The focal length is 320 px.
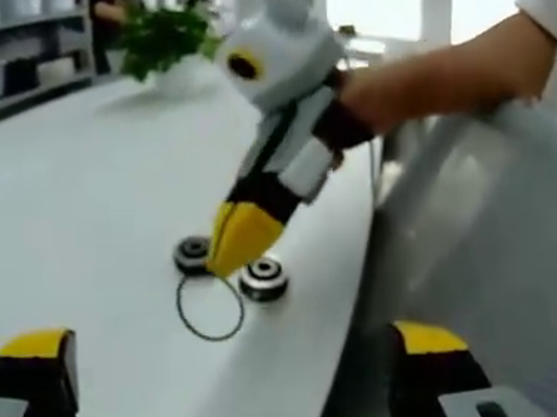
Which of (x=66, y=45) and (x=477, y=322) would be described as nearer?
(x=477, y=322)

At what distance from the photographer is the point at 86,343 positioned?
19.9 centimetres

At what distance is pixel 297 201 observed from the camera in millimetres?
187

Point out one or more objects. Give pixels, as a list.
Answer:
- ring (211,309)

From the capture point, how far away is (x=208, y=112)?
2.385ft

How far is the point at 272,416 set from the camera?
0.173m

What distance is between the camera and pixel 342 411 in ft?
0.603

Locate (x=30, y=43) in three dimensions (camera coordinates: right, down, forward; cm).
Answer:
(-200.4, -136.4, 174.5)

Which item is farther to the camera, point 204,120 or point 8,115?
point 8,115

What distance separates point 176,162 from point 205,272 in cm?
26.3

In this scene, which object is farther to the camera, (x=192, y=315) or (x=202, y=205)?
(x=202, y=205)

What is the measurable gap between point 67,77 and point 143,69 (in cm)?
179.2

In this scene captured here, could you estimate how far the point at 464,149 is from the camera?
27.4 cm

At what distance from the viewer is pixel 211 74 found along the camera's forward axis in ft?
3.980

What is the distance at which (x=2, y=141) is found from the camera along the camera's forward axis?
598 mm

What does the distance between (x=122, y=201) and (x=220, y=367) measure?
27.2 cm

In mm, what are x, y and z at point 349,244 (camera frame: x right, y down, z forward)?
(76, 38, 327)

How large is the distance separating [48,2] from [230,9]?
3.173 meters
